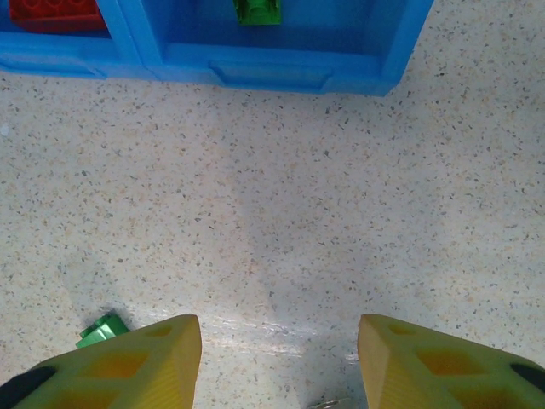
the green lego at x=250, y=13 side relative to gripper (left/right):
left
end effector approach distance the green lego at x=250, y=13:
19.7 cm
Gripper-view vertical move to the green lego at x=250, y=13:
up
